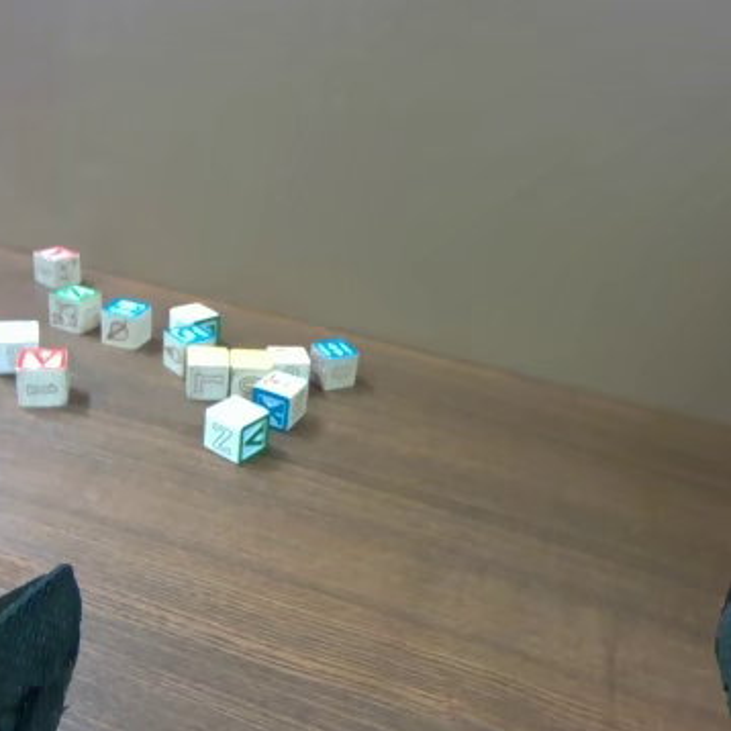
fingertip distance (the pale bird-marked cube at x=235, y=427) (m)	0.342
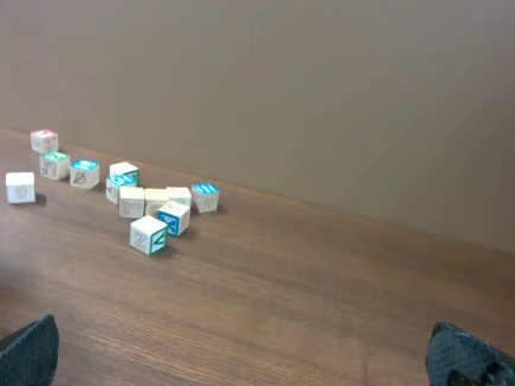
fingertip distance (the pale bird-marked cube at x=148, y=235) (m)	0.341
